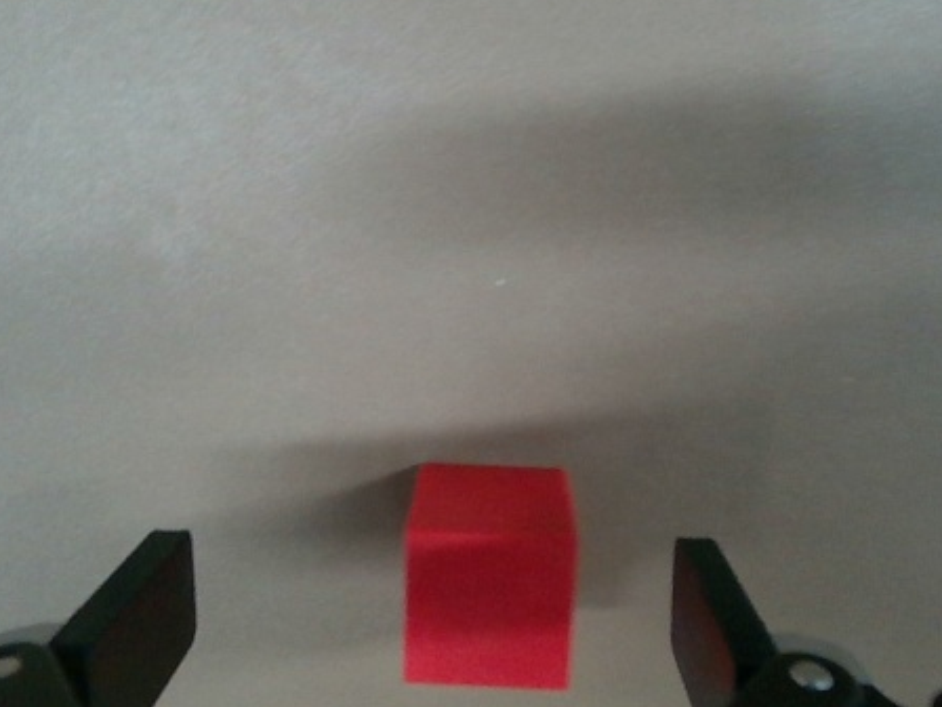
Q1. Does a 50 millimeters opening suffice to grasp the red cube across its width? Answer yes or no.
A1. yes

